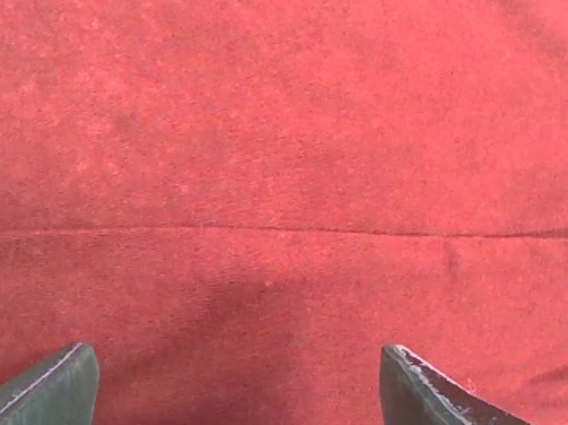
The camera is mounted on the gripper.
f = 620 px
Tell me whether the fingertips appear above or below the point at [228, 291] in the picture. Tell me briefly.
In the picture, the fingertips are below the point at [228, 291].
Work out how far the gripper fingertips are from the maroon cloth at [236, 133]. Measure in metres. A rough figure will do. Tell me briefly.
Distance from the fingertips to the maroon cloth: 0.07 metres.
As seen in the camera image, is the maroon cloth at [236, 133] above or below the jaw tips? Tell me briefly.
The maroon cloth at [236, 133] appears above the jaw tips in the camera image.
